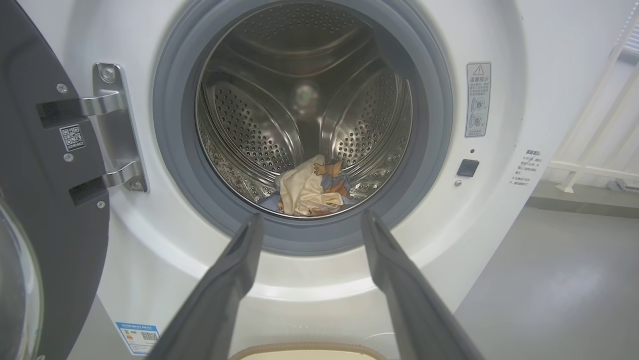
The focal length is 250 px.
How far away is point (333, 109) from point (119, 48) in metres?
0.41

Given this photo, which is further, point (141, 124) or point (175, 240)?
point (175, 240)

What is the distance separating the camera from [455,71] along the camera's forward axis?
23.4 centimetres

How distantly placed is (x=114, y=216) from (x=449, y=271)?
442mm

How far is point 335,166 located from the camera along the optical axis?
0.49 meters

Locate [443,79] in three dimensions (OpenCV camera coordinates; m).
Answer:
(0.121, -0.093, 0.235)

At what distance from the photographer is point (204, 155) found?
303mm

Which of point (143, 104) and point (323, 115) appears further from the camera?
point (323, 115)

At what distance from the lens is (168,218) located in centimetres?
29.3

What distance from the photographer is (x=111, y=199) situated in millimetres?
263

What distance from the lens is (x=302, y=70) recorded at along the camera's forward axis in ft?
1.62

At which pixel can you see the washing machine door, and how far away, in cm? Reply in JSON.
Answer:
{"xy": [65, 250], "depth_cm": 19.3}

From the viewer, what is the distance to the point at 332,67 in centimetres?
49.2

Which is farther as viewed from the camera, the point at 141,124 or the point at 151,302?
the point at 151,302

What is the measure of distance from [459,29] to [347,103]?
0.34 m

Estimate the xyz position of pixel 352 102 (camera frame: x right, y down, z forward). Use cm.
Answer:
(7.3, -15.9, 54.1)

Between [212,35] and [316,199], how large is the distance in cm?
28.7

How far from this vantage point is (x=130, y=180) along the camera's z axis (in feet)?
0.85
